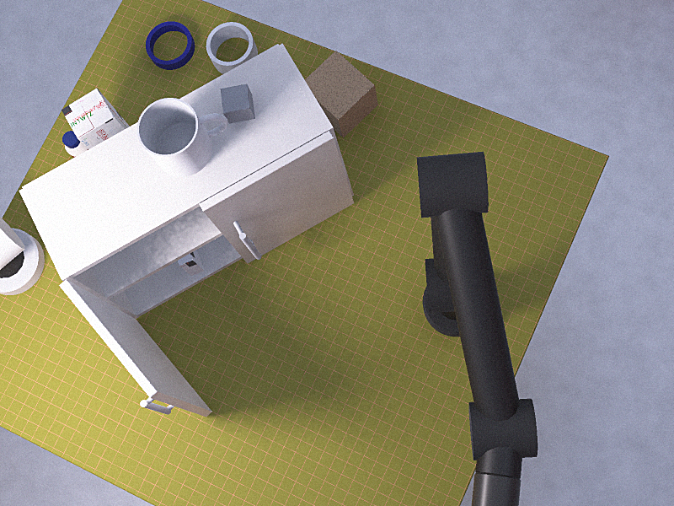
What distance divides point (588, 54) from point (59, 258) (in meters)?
1.817

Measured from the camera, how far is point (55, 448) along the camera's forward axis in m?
1.702

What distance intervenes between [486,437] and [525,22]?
1680 millimetres

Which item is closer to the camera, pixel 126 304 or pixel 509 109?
pixel 126 304

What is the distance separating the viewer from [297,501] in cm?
163.1

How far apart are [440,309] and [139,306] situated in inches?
22.77

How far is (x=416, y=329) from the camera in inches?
66.25

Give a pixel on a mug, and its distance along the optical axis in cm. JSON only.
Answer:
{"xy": [174, 133], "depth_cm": 145.9}

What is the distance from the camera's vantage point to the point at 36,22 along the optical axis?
2.951 meters

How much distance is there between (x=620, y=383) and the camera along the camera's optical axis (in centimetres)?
248.0

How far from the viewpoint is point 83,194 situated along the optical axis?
4.775ft

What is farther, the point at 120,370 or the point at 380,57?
the point at 380,57

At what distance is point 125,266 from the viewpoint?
1590 mm

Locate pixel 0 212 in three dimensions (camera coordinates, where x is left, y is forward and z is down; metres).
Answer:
(0.998, 2.803, -0.121)

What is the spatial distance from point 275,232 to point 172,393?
359mm

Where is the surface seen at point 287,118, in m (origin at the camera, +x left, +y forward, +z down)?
(0.076, 1.449, -0.206)

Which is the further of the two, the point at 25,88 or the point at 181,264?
the point at 25,88

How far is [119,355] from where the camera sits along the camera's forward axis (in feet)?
4.544
